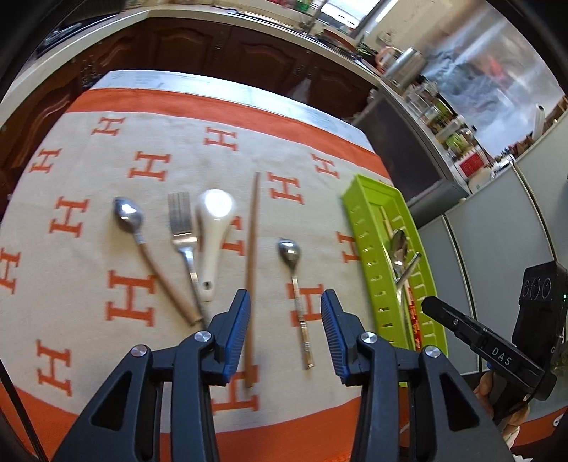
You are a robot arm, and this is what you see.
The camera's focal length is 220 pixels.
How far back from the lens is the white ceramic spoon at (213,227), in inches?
About 7.7 in.

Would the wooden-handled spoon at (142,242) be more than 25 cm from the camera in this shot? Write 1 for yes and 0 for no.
0

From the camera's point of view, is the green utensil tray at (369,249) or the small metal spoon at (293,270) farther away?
That would be the green utensil tray.

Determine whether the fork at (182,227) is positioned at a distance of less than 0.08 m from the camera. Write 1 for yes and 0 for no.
0

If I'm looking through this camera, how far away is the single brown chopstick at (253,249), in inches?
The depth is 8.8 in.

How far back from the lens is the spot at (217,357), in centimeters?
Roughly 7.5 cm.

